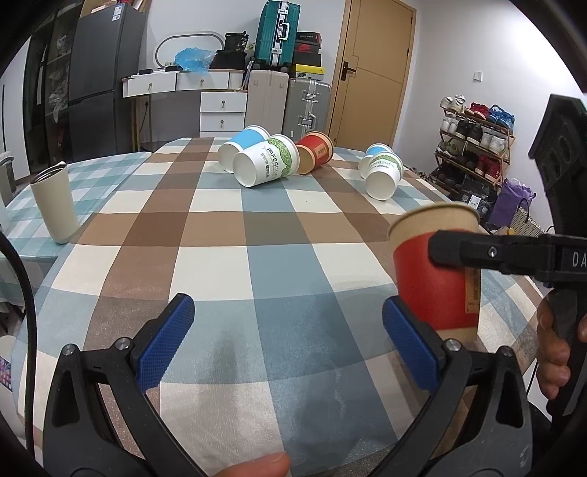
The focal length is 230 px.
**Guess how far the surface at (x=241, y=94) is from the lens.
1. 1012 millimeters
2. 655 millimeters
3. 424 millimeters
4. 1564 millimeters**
4

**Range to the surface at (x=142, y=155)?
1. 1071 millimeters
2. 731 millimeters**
2

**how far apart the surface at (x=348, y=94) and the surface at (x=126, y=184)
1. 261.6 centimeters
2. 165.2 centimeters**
1

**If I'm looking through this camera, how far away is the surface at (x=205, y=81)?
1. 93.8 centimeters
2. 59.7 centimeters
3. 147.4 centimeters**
3

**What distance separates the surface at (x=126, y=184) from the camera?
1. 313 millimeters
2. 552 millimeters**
1

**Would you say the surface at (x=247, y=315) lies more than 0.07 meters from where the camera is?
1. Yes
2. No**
1

